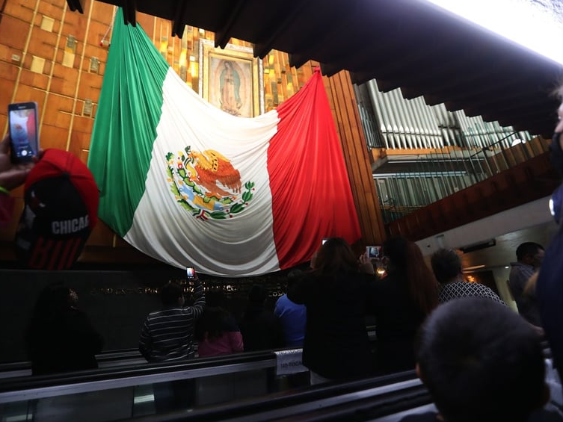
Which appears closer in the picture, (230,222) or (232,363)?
(232,363)

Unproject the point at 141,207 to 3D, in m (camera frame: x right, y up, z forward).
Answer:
(-1.47, 0.04, 3.25)

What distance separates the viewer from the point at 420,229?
509cm

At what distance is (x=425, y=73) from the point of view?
69.3 inches

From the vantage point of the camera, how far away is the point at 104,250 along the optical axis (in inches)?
134

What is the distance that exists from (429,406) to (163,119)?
363cm

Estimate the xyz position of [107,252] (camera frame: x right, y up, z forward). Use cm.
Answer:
(-193, -45, 343)

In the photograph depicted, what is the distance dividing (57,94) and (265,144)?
8.26 feet

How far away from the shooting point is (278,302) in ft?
7.60

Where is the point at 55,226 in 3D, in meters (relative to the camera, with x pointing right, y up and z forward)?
(-0.51, -0.04, 0.70)

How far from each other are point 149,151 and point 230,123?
1176mm

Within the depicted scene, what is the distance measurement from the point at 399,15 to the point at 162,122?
2.91 m

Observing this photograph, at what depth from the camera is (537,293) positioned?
58 centimetres

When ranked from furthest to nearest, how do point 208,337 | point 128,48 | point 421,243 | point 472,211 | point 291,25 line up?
1. point 421,243
2. point 472,211
3. point 128,48
4. point 208,337
5. point 291,25

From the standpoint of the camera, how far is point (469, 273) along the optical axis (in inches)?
309

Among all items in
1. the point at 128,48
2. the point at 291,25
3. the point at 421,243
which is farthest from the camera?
the point at 421,243

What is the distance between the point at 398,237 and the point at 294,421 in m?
1.01

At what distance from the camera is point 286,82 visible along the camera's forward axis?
5494 mm

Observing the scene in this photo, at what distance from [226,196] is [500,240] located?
3899 mm

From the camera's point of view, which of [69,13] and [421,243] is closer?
[69,13]

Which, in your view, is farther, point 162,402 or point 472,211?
point 472,211

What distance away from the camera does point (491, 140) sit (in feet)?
22.4

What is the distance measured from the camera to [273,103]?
5.23 meters
